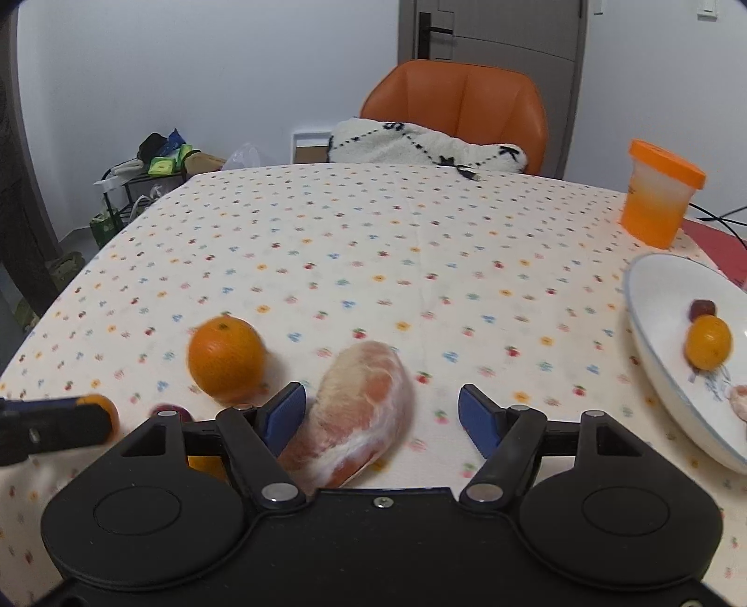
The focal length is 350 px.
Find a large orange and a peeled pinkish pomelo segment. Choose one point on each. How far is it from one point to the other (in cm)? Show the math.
Large orange: pixel (227, 357), depth ≈ 14.3 cm
Peeled pinkish pomelo segment: pixel (359, 413), depth ≈ 12.5 cm
Difference in the image plane ≈ 6.3 cm
Depth difference = 14.3 − 12.5 = 1.8 cm
Distance = √(difference in the image plane² + depth difference²) = √(6.3² + 1.8²) = 6.6 cm
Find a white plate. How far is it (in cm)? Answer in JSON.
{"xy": [662, 285], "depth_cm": 20.4}
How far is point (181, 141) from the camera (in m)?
1.43
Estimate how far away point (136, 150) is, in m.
1.46
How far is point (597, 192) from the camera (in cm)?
42.1
